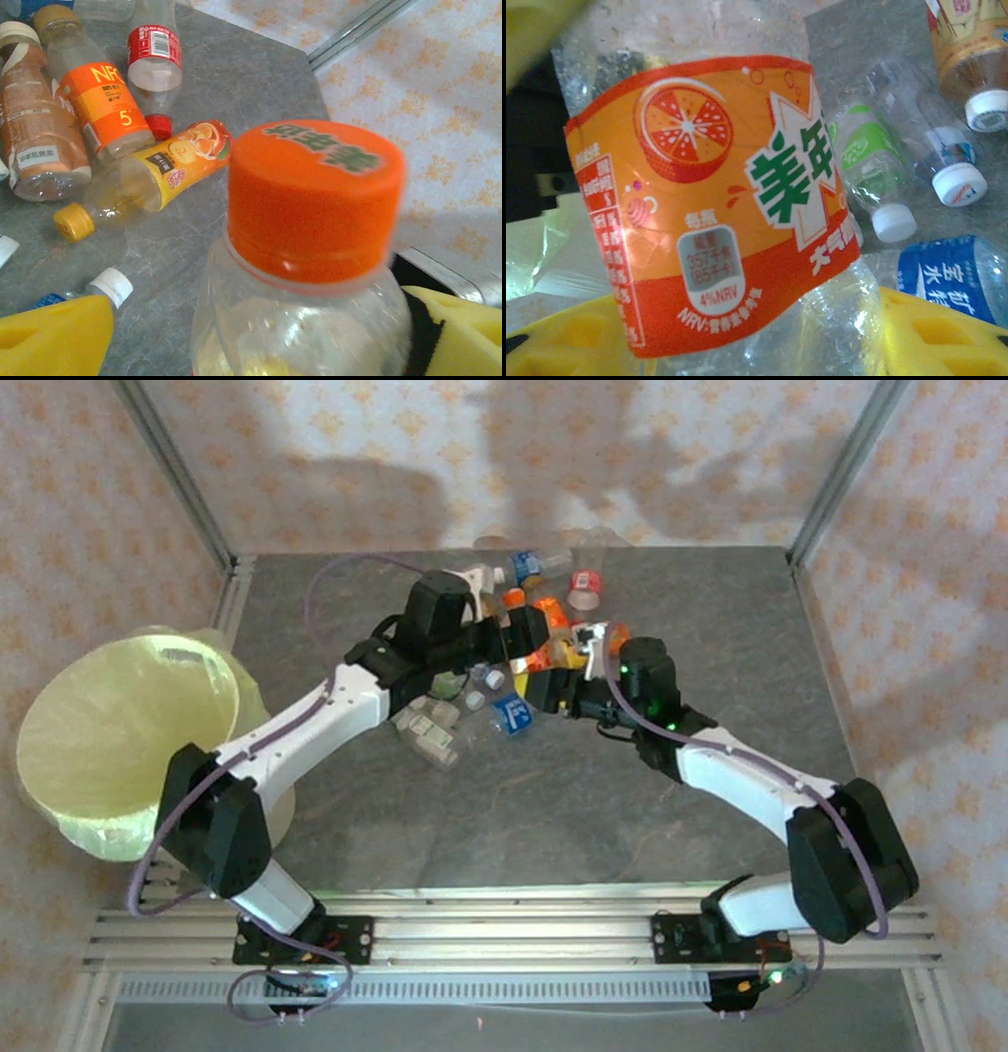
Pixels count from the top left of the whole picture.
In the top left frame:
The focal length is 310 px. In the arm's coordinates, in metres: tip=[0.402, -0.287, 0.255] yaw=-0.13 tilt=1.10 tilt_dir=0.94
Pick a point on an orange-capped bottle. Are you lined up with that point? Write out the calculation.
Orange-capped bottle: at (314, 197)
Where the gripper would land if it went straight down: (251, 302)
Gap right in the picture ~ -0.008 m (measured parallel to the ground, though from here the point appears right of the landing spot)
Gap up in the picture ~ 0.021 m
Picture right, in the arm's axes = (cos(yaw), sin(yaw)) = (cos(-0.13), sin(-0.13)) = (0.992, -0.130)
Picture up, in the arm's axes = (-sin(yaw), cos(yaw)) = (0.130, 0.992)
Move = gap right * picture right + gap up * picture up = -0.008 * (0.992, -0.130) + 0.021 * (0.130, 0.992) = (-0.005, 0.022) m
Goal = tip + move = (0.402, -0.287) + (-0.005, 0.022) = (0.397, -0.265) m
Length of the move = sqrt((-0.005)**2 + 0.022**2) = 0.023 m
Lined up (within 0.02 m)? 0.023 >= 0.02, so no
